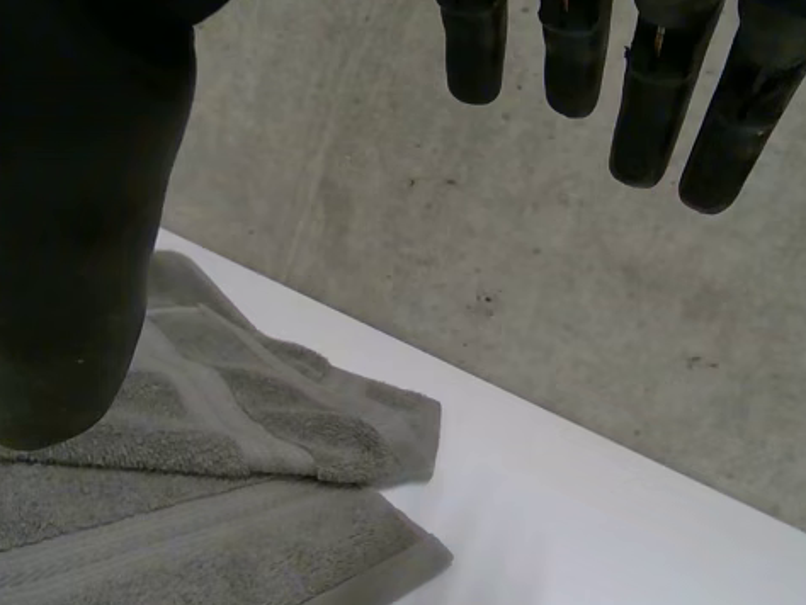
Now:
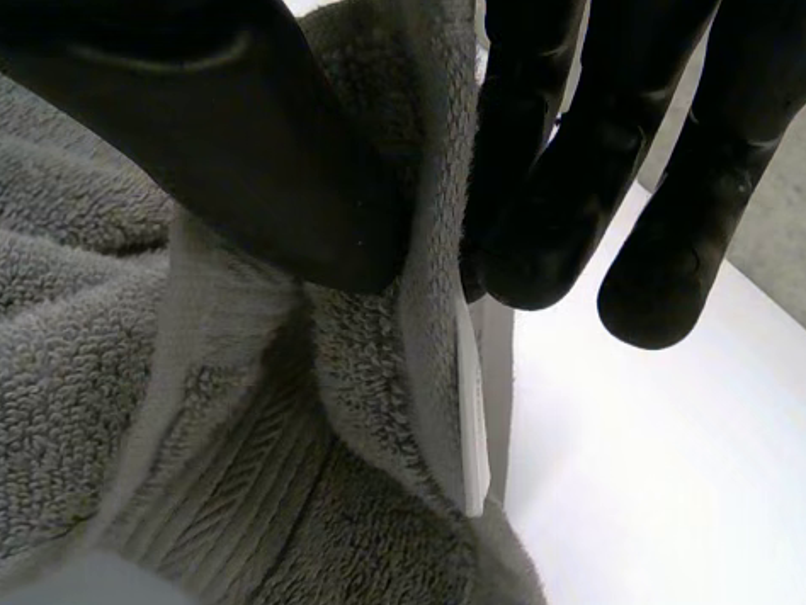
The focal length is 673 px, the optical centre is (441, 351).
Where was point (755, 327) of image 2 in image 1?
[572, 469]
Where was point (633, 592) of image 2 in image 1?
out of view
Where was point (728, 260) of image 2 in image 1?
[532, 402]
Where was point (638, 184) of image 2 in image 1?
[430, 356]
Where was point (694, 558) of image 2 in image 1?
out of view
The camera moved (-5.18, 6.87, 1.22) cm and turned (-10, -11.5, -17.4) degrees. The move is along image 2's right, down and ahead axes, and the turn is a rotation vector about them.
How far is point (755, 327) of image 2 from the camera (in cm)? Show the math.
Match in image 1: (572, 469)
Lens distortion: small
Without the rotation = (572, 469) rotated by (10, 11.5, 17.4) degrees = (688, 411)
Parallax in y = 411 - 327 = 84 px
Pixels from centre = 411 - 351 = 60 px
Depth = (focal length × move down - pixels from centre × move ahead) / parallax = (673 × 6.87 - 60 × 1.22) / 84 = (4623.51 - 73.2) / 84 = 4550.31 / 84 = 54.2 cm
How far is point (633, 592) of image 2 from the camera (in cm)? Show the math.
Match in image 1: out of view, so can't triangulate
Estimated depth ≈ 24.6 cm
